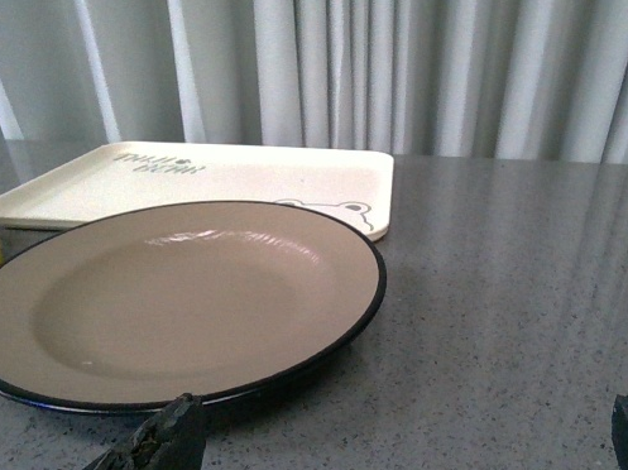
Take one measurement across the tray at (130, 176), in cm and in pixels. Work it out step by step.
Physical size: about 39.3 cm
Opposite edges: (24, 183), (391, 194)
Size in the image = sqrt((391 - 24)^2 + (194 - 183)^2) = 367 px
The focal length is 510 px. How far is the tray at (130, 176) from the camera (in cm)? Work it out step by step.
Distance = focal length * physical size / size in the image = 510 * 39.3 / 367 = 54.6 cm
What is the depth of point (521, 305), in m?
0.364
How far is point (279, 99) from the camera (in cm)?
67.5
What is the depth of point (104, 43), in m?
0.650
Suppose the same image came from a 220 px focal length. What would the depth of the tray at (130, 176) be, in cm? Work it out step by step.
Distance = focal length * physical size / size in the image = 220 * 39.3 / 367 = 23.6 cm
